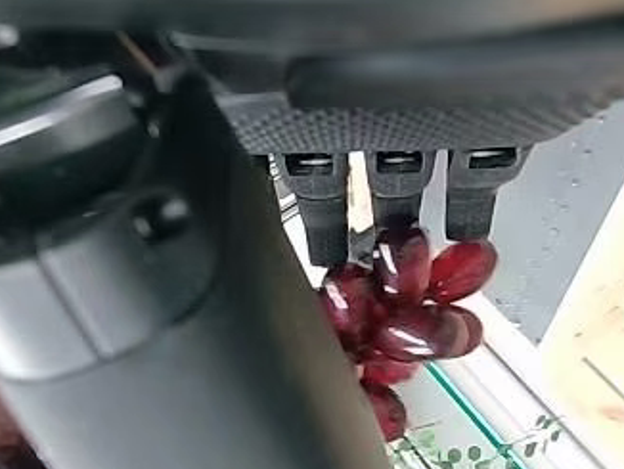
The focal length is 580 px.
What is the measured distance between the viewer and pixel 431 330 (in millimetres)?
151

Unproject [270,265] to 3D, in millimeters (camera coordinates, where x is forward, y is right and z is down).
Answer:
(65, -5, 3)

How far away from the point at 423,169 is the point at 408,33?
0.08 m

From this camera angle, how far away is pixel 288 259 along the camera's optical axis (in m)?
0.07

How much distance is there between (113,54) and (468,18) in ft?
0.10

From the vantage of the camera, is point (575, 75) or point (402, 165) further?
point (402, 165)

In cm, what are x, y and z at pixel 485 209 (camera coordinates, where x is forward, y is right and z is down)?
(14.4, 4.2, -0.6)

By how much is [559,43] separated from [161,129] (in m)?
0.04

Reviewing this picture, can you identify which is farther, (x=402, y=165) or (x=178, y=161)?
(x=402, y=165)

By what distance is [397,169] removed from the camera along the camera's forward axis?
0.14 meters

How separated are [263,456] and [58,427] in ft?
0.07

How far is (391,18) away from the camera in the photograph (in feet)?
0.18

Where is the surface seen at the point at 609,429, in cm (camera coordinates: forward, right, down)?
(58.2, 31.4, 20.5)

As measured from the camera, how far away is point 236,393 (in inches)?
2.37

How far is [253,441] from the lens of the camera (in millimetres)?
61

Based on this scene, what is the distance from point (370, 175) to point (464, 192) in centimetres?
2.2

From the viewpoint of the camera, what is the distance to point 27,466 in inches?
6.05

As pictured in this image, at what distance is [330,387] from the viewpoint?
7.1 centimetres

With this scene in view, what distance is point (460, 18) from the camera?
5.3cm

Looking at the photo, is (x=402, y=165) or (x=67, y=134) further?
(x=402, y=165)
